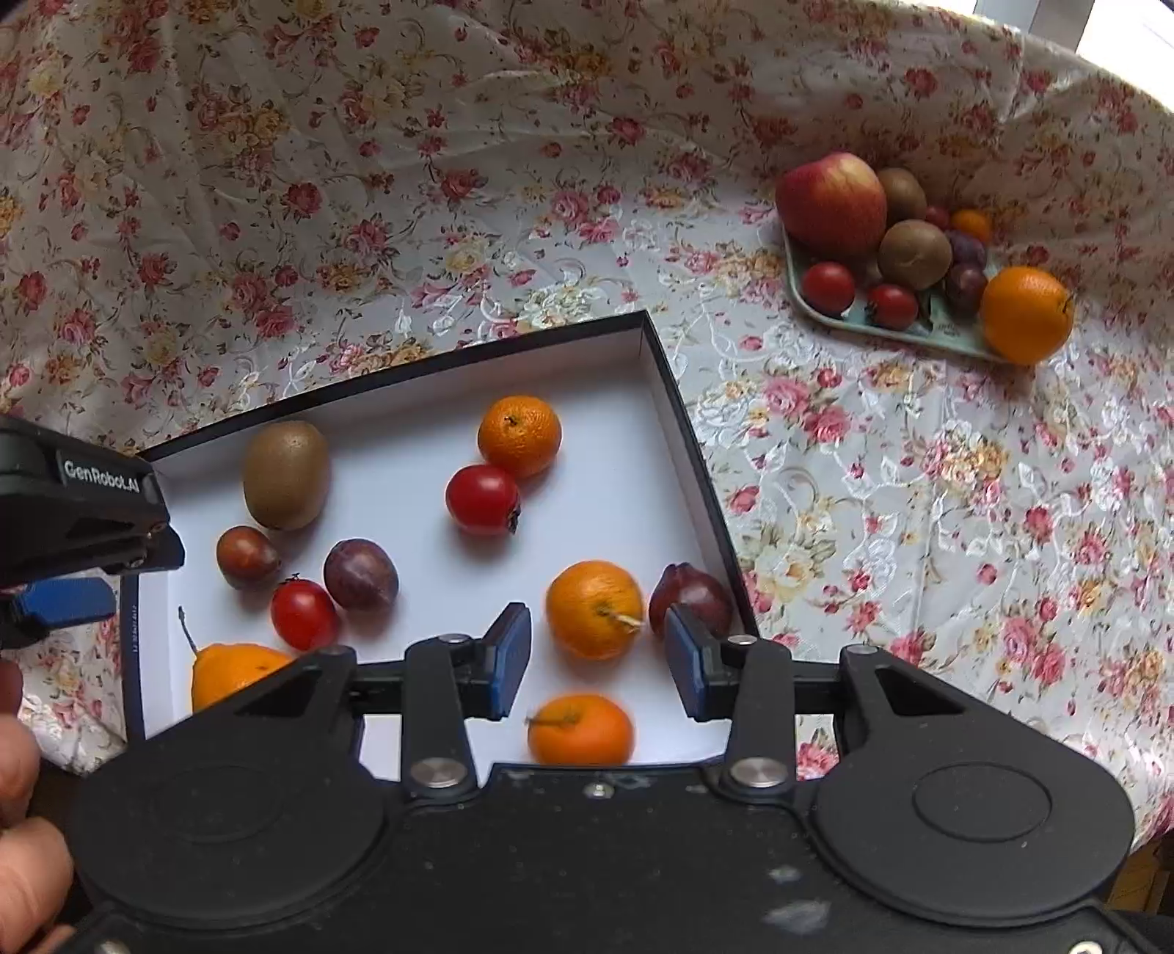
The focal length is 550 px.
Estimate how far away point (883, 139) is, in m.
0.30
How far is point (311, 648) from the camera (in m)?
0.22
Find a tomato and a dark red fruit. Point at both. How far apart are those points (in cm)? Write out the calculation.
Tomato: pixel (483, 498), depth: about 23.8 cm
Dark red fruit: pixel (829, 289), depth: about 29.3 cm
Difference in the image plane: about 22.4 cm
Depth difference = 29.3 - 23.8 = 5.5 cm
Distance = sqrt(difference in the image plane^2 + depth difference^2) = sqrt(22.4^2 + 5.5^2) = 23.1 cm
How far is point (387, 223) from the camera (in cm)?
31.4
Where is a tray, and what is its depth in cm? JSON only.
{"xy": [625, 494], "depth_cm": 26.4}
